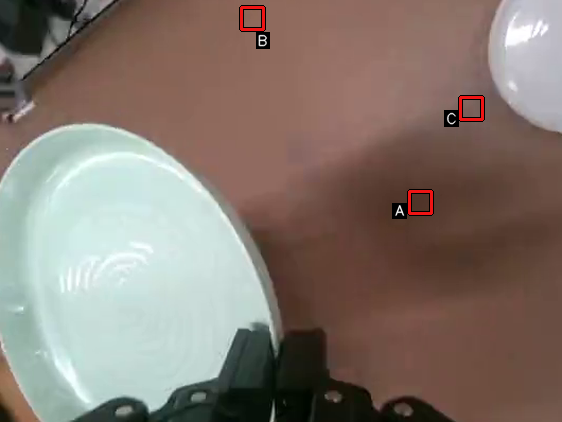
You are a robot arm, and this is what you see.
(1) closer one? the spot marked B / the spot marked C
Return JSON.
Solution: {"answer": "spot marked C"}
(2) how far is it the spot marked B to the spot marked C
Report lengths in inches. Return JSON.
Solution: {"answer_in": 11.6}
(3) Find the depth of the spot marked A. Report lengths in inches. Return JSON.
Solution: {"answer_in": 19.4}
